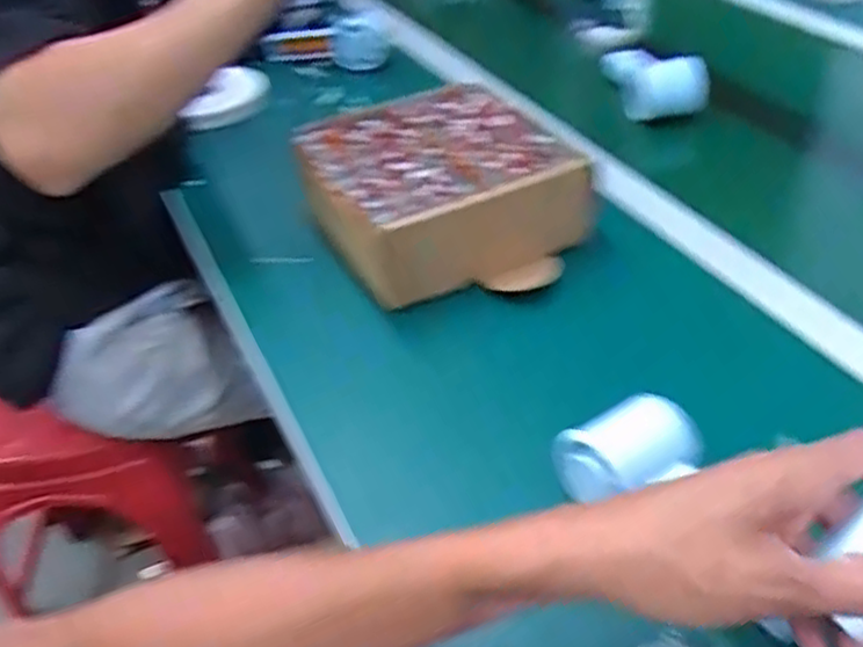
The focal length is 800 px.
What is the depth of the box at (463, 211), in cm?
65.9
